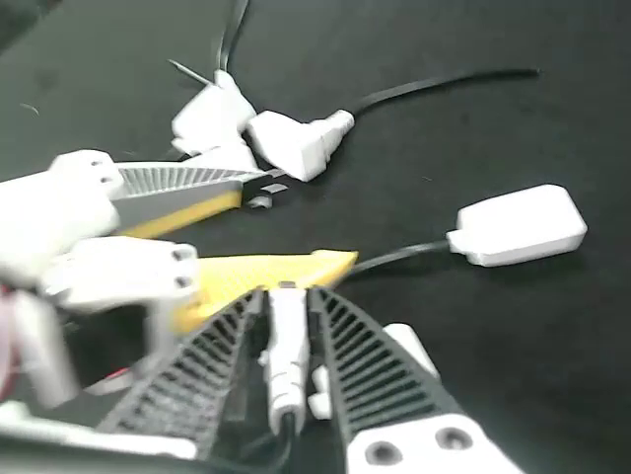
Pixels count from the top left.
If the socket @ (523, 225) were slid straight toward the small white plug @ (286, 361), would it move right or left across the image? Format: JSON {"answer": "left"}
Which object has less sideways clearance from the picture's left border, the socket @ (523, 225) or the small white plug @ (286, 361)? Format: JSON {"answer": "the small white plug"}
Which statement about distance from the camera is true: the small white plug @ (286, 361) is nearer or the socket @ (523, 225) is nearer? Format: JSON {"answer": "the small white plug is nearer"}
